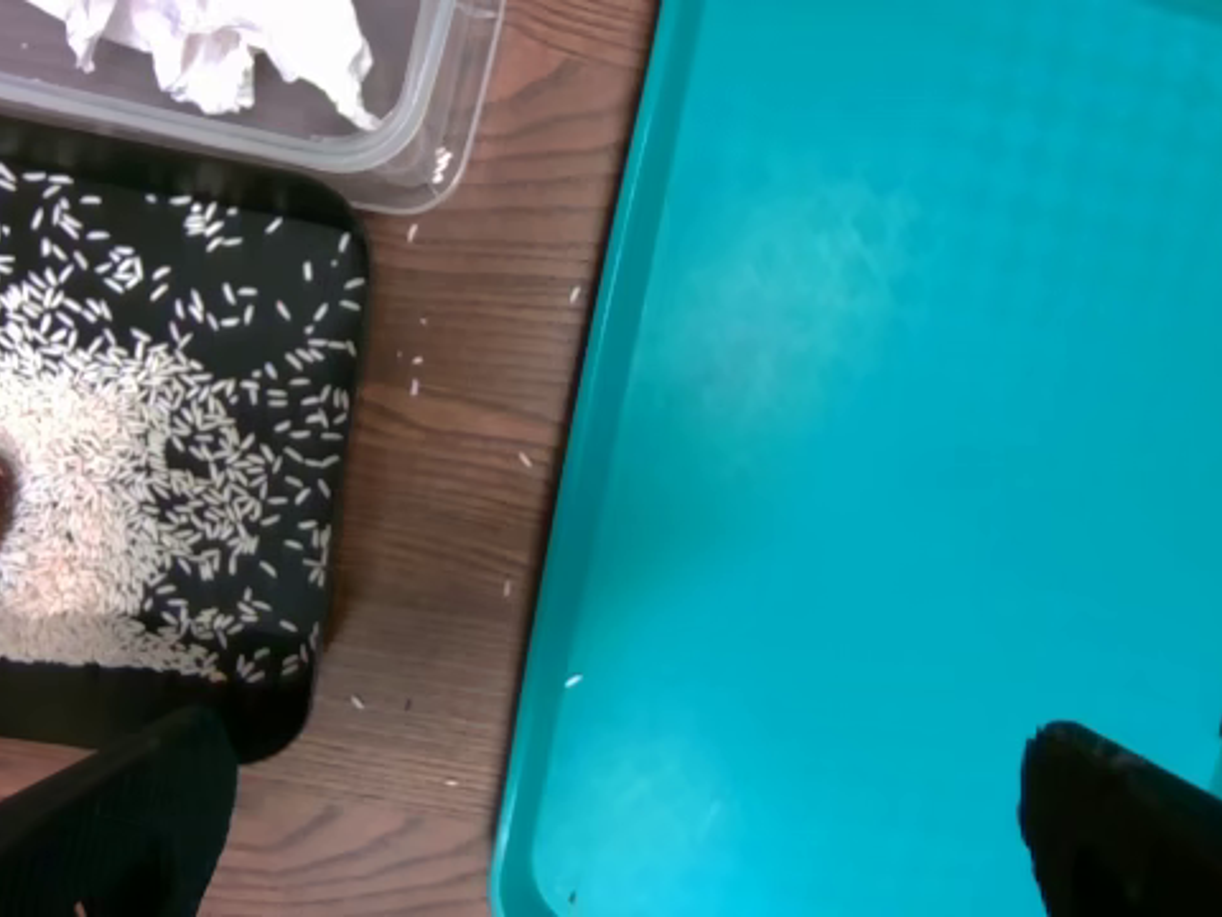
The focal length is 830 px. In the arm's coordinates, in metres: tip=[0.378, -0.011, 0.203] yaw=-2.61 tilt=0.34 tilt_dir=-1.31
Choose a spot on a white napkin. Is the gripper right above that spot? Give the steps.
White napkin: pixel (189, 72)
Going straight down, the gripper lands at: (574, 484)
Gap right in the picture: about -0.116 m
Gap up in the picture: about 0.128 m
Picture right, in the arm's axes = (cos(yaw), sin(yaw)) = (cos(-2.61), sin(-2.61)) = (-0.862, -0.507)
Picture up, in the arm's axes = (-sin(yaw), cos(yaw)) = (0.507, -0.862)
Move = gap right * picture right + gap up * picture up = -0.116 * (-0.862, -0.507) + 0.128 * (0.507, -0.862) = (0.165, -0.052) m
New position = tip + move = (0.378, -0.011) + (0.165, -0.052) = (0.543, -0.063) m
Length of the move = sqrt(0.165^2 + (-0.052)^2) = 0.173 m
Lined up (within 0.02 m)? 0.173 >= 0.02, so no
